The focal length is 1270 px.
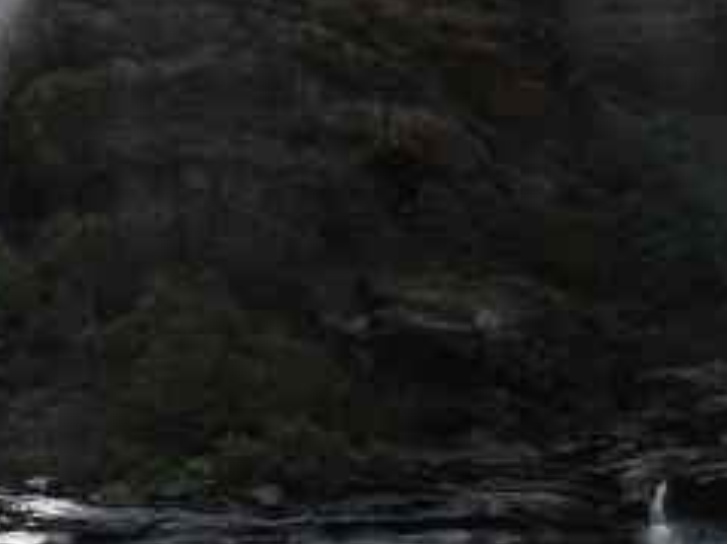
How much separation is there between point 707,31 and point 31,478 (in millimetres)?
22446

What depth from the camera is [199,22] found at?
24455mm

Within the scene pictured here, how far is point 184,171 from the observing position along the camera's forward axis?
77.8ft

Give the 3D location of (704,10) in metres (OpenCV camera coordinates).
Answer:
(8.49, -6.54, 33.74)

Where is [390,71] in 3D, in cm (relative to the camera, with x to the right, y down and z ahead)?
(51, -402, 2611)

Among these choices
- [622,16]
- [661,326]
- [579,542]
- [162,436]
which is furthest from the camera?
[622,16]

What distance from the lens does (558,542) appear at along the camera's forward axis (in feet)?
49.8

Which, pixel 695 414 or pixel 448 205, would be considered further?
pixel 448 205

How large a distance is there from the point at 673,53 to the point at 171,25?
14817 millimetres

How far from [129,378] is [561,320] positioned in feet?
25.9

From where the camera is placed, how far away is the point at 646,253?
1049 inches

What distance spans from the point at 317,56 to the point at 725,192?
31.8 ft

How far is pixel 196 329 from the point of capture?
20.6 metres

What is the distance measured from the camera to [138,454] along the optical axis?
18.3m

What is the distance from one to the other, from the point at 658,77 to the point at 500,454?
58.4ft

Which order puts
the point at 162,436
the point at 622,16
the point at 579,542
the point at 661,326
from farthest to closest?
the point at 622,16 → the point at 661,326 → the point at 162,436 → the point at 579,542

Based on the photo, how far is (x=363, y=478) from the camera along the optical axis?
17.5m

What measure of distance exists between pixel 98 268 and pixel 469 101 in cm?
944

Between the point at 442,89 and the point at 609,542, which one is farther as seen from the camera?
the point at 442,89

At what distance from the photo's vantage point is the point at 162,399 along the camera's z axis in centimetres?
1928

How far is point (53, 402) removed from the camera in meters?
20.2

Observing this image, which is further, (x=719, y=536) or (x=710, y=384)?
(x=710, y=384)

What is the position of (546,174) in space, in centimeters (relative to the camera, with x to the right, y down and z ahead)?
(386, -206, 2808)
